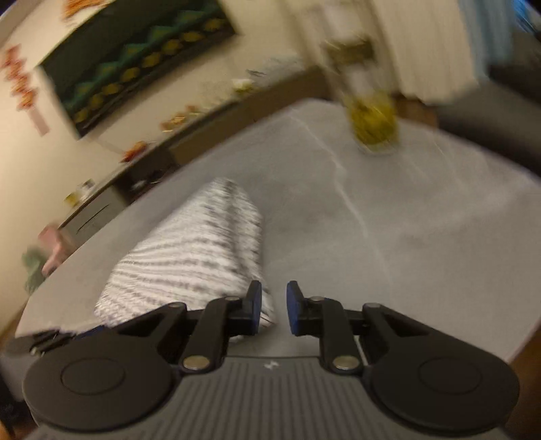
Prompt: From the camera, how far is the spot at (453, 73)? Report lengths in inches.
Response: about 36.5 in

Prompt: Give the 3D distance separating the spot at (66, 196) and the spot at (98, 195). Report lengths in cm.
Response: about 63.6 cm

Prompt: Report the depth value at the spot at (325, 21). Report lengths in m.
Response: about 1.225 m

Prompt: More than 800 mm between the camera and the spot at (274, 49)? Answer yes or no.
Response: yes

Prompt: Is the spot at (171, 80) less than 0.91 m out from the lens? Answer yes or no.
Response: no

